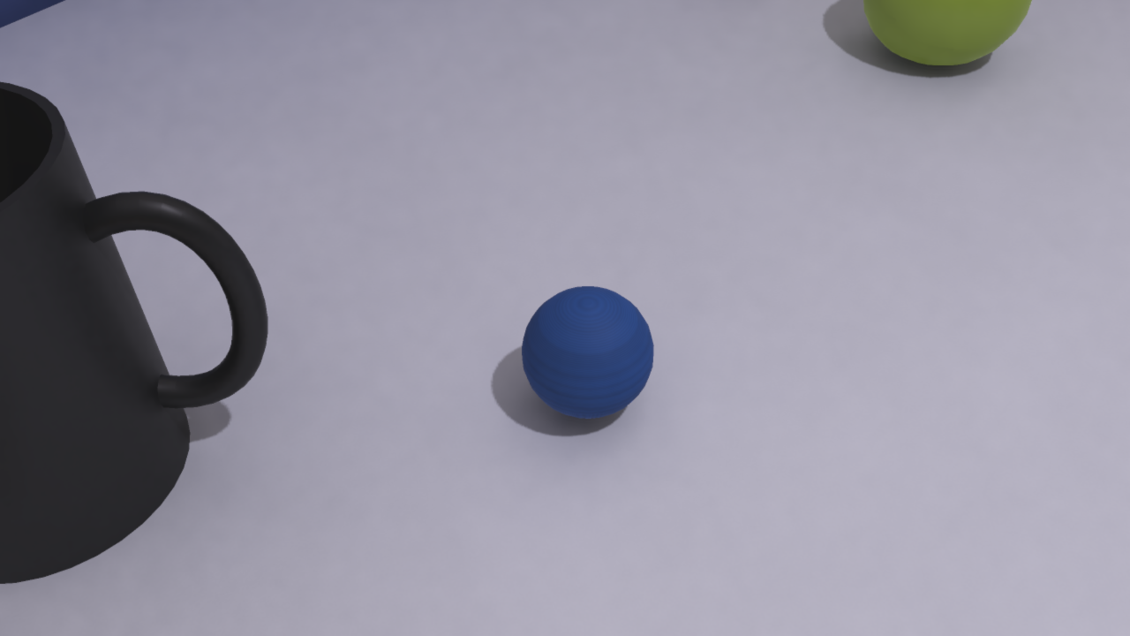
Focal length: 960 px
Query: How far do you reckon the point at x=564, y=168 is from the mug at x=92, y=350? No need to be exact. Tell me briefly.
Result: Close to 228 mm.
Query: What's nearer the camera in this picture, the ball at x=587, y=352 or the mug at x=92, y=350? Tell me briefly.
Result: The mug is closer to the camera.
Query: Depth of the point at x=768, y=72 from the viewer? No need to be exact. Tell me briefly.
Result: 489 mm or so.
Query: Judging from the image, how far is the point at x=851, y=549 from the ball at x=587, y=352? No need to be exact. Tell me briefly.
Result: It's about 96 mm.
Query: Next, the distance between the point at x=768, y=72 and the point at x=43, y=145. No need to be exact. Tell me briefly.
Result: Close to 344 mm.
